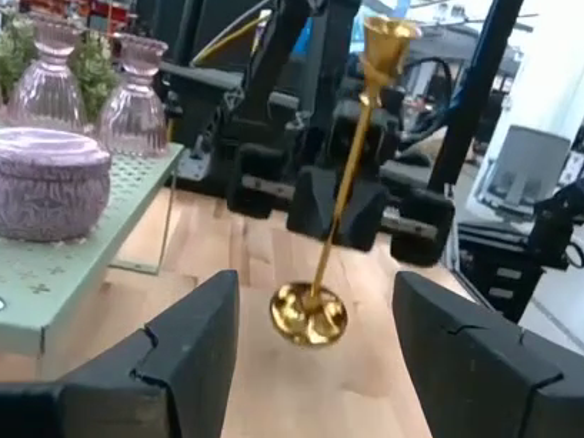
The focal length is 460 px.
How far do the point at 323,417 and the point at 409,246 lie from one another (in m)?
0.165

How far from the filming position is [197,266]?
0.509 meters

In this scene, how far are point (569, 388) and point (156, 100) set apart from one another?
15.46 inches

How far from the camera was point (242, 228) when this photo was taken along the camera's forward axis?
2.089 ft

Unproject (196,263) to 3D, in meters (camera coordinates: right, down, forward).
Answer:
(-0.107, 0.049, 0.515)

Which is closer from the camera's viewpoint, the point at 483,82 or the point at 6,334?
the point at 6,334

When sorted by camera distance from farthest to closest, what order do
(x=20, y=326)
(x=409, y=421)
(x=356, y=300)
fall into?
(x=356, y=300), (x=409, y=421), (x=20, y=326)

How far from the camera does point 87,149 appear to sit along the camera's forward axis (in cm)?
21.3

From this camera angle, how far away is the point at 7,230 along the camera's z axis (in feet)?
0.613

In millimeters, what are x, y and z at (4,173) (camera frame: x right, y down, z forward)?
(-114, -18, 178)

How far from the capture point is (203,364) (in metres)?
0.073

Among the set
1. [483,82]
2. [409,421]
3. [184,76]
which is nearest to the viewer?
[409,421]

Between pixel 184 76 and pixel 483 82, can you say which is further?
pixel 184 76

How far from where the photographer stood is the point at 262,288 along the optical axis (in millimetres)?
501

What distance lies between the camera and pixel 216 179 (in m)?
0.769

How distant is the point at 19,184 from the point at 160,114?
9.28 inches

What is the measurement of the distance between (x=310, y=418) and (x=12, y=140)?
278mm

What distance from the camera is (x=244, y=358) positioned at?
392mm

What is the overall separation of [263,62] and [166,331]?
1.997 ft

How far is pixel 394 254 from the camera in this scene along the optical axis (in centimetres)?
43.1

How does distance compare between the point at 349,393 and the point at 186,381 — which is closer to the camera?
the point at 186,381

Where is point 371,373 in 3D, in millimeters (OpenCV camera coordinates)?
(72, 139, 422)

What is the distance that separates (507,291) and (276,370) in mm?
615
